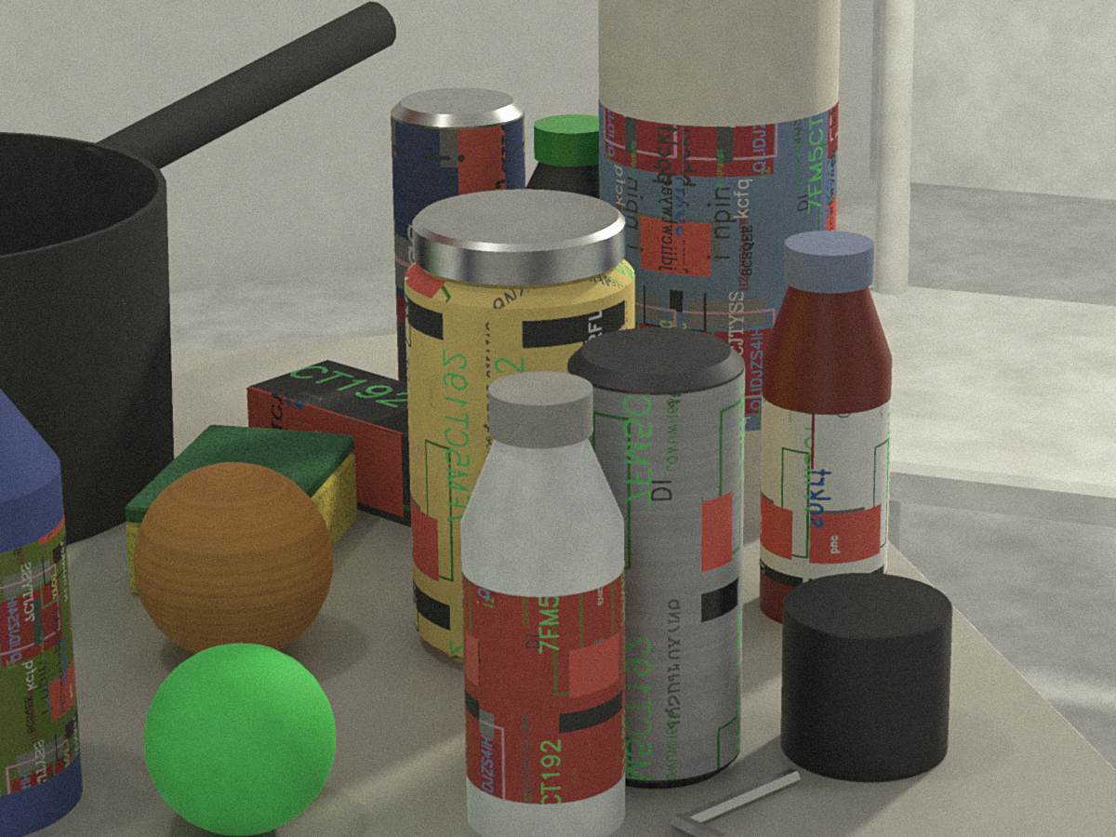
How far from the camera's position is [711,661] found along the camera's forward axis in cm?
92.7

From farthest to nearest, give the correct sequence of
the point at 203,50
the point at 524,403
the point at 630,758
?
the point at 203,50 > the point at 630,758 > the point at 524,403

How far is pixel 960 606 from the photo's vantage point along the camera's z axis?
307.6cm

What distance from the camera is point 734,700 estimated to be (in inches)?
37.06

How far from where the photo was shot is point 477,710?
899 millimetres

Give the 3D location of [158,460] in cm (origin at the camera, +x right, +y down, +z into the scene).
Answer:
(-15.3, 1.6, 117.6)

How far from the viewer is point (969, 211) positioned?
4450 mm

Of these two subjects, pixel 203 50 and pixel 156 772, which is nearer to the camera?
pixel 156 772

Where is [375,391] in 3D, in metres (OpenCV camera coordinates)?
(-0.070, -0.010, 1.182)

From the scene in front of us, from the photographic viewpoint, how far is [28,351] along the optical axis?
110.0cm

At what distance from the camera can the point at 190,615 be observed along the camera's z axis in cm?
100.2

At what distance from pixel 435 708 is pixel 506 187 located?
0.926 feet

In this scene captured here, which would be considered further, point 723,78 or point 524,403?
point 723,78

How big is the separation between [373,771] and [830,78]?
319mm

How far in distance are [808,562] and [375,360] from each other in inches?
13.45

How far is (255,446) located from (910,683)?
0.998 feet

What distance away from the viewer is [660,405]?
894 mm

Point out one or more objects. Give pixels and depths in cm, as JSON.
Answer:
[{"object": "cylinder", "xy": [866, 676], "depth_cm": 93.0}, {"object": "can", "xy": [675, 541], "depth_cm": 90.9}]
